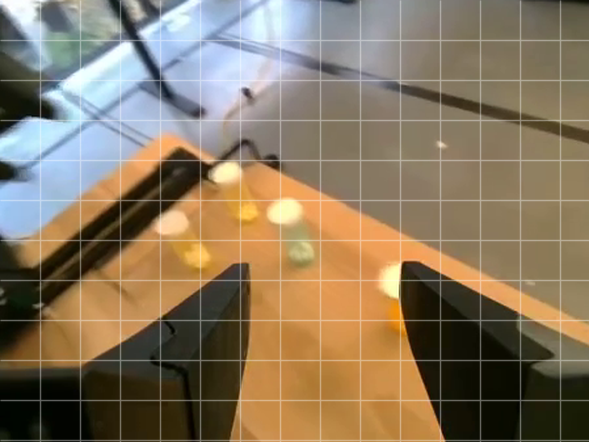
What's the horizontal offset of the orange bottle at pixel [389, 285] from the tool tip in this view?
Right by 2.0 in.
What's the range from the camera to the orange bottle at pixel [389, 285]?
10.7 in.
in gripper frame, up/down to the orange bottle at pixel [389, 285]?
Down by 3.4 in.
